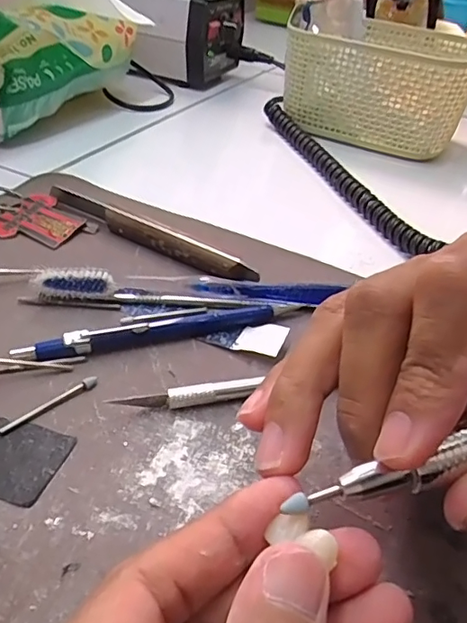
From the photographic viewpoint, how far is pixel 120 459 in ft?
0.644

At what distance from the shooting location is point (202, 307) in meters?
0.272

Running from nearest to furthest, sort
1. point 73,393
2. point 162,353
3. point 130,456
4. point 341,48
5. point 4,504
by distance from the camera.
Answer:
point 4,504, point 130,456, point 73,393, point 162,353, point 341,48

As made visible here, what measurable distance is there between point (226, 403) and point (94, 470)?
0.059 m

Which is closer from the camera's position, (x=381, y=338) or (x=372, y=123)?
(x=381, y=338)

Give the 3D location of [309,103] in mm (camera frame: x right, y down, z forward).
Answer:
(67, -181, 473)

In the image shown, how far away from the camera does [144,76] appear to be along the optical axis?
549 millimetres

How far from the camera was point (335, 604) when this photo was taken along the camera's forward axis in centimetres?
11.7

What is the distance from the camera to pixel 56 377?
22.5 centimetres

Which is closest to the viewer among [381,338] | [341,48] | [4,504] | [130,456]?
[381,338]

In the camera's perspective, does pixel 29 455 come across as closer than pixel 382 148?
Yes

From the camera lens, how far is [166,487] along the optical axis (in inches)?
7.43

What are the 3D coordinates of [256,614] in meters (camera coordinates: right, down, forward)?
(0.004, 0.058, 0.101)

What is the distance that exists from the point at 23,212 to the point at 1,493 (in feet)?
0.636

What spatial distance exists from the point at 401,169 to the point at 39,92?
0.299 meters

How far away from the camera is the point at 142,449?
20.1 cm

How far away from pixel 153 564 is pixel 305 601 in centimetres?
3.2

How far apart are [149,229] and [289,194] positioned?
216mm

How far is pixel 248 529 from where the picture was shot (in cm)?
11.8

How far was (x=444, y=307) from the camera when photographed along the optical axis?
118 mm

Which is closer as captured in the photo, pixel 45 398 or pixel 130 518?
pixel 130 518

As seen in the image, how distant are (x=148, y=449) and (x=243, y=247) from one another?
0.544ft

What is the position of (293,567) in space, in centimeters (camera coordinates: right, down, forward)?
(1.2, 5.2, 10.6)
